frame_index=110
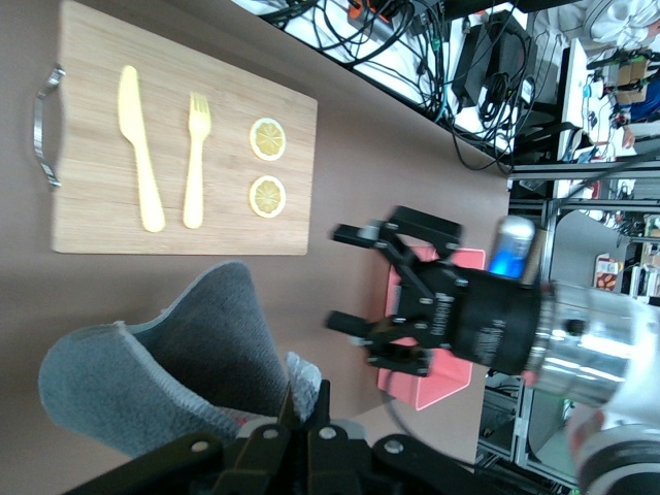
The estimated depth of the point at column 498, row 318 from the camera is 30.4 cm.
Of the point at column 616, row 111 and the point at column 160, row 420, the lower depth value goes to the point at column 160, row 420.
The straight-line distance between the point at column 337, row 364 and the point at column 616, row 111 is 245.2 cm.
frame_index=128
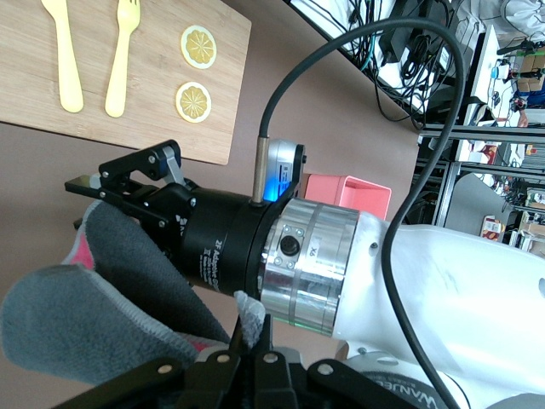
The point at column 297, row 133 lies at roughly 70.2 cm from the camera.
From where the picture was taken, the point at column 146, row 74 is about 44.2 cm away.
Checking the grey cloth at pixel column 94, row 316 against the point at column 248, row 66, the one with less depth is the grey cloth at pixel column 94, row 316.
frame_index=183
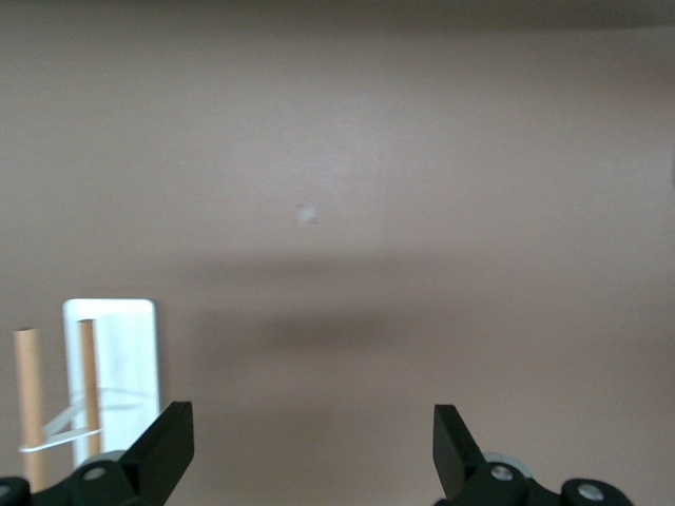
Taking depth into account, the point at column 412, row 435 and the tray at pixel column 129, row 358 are 38.8 cm apart.
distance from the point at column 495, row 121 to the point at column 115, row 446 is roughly 64.4 cm
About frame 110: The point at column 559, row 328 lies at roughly 28.6 cm from the camera.
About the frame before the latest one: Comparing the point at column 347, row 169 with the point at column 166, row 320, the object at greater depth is the point at column 347, row 169.
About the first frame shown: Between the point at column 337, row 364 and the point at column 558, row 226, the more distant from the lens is the point at column 558, row 226.
